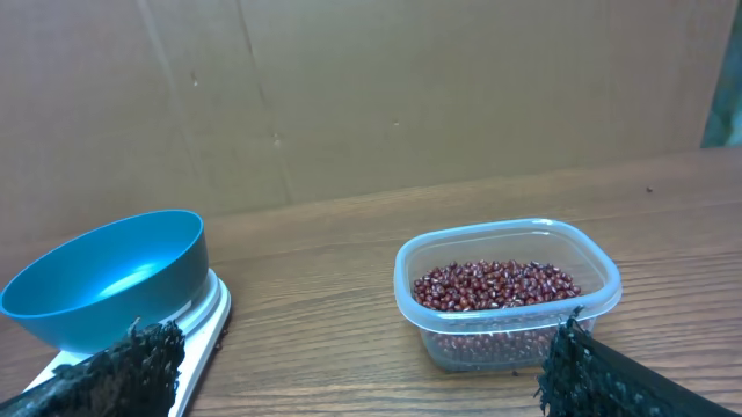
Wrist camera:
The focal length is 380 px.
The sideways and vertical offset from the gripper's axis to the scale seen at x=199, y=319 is 16 cm left and 17 cm down.
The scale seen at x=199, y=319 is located 31 cm from the end effector's fingertips.
